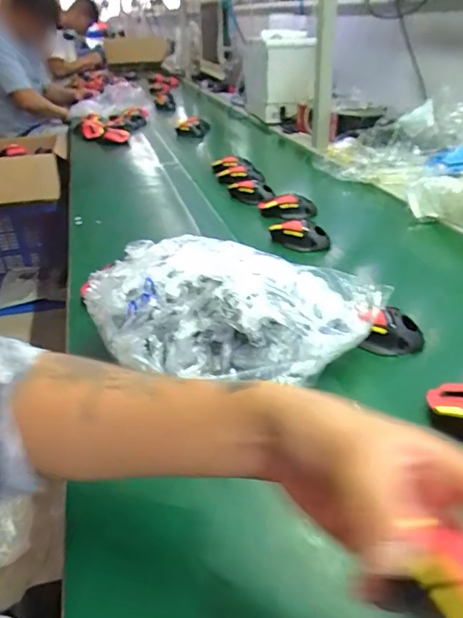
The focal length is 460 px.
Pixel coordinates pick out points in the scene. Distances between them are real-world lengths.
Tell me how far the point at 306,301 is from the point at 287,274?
0.041 meters

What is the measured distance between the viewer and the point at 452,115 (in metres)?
1.007

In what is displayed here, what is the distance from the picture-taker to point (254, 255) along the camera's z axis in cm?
57.2

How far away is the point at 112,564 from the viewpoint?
0.375 meters

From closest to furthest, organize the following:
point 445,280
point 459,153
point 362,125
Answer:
point 445,280 < point 459,153 < point 362,125

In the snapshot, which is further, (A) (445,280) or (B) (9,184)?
(B) (9,184)

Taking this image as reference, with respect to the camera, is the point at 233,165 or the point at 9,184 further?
the point at 9,184

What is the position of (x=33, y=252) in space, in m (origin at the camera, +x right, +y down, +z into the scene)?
(-0.879, -0.252, 2.028)

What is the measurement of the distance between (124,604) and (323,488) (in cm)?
21.6

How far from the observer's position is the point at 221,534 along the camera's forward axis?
0.383 meters

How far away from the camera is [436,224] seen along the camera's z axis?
33.15 inches

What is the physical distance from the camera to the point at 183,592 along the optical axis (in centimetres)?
35.8

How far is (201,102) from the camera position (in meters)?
2.249

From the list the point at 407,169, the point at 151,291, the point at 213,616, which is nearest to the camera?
the point at 213,616

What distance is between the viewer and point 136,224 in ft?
4.037

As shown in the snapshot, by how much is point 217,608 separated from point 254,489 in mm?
92

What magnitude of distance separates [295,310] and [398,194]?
663 millimetres

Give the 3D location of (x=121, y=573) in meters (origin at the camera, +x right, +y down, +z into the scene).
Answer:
(-0.089, 0.214, 0.370)

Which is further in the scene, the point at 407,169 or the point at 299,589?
the point at 407,169

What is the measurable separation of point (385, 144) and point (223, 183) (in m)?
0.417

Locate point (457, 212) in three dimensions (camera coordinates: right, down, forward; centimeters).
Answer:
(40.9, -17.5, 82.5)

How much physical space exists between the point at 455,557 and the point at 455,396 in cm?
30.0

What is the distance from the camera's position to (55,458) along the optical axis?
1.116ft
